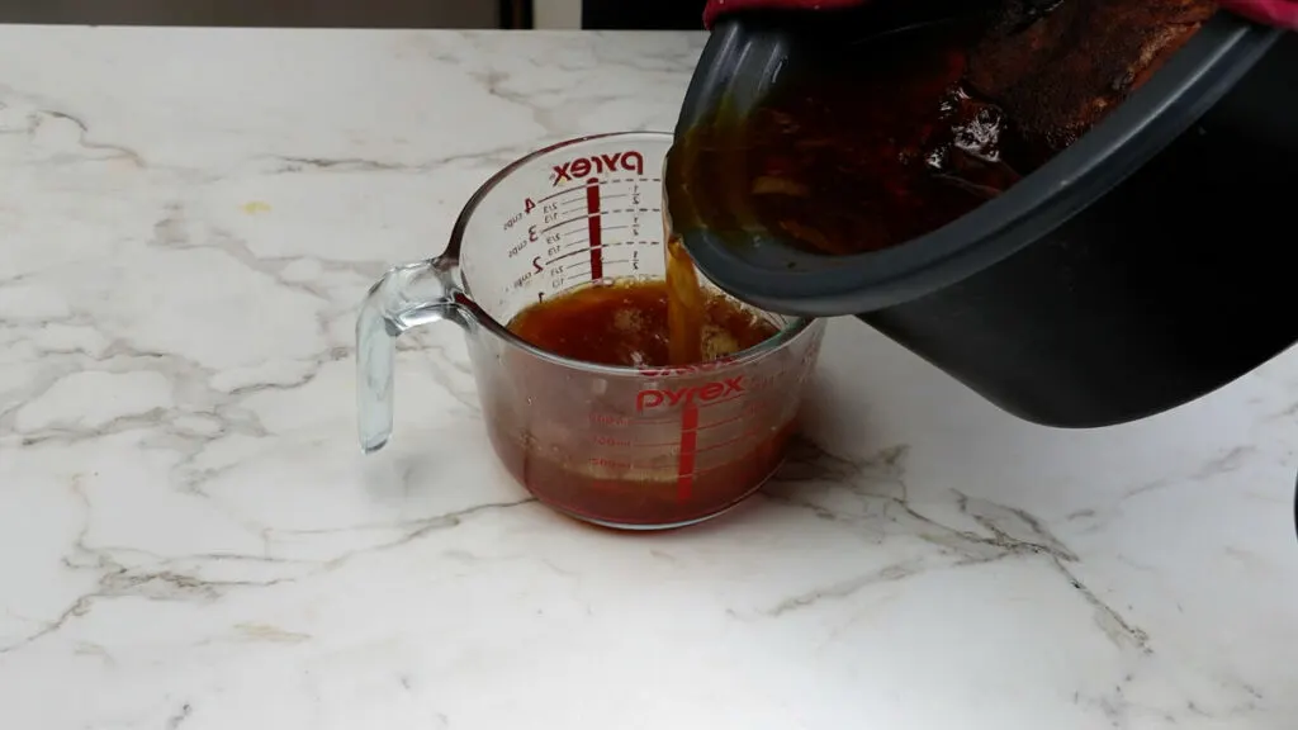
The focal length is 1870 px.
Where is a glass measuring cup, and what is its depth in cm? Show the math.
Location: (579, 402)
Endpoints: (454, 230), (754, 487)
Size in the image = √((754 − 454)² + (487 − 230)²) = 395 px
Physical size ≈ 15.4 cm
Depth = focal length × physical size / size in the image = 1870 × 15.4 / 395 = 72.9 cm
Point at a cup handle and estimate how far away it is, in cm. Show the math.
Location: (384, 328)
Endpoints: (361, 449), (431, 259)
Size in the image = √((431 − 361)² + (449 − 259)²) = 202 px
Physical size ≈ 7.8 cm
Depth = focal length × physical size / size in the image = 1870 × 7.8 / 202 = 72.2 cm
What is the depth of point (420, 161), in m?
0.94
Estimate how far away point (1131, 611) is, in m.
0.72
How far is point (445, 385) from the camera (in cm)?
81.3
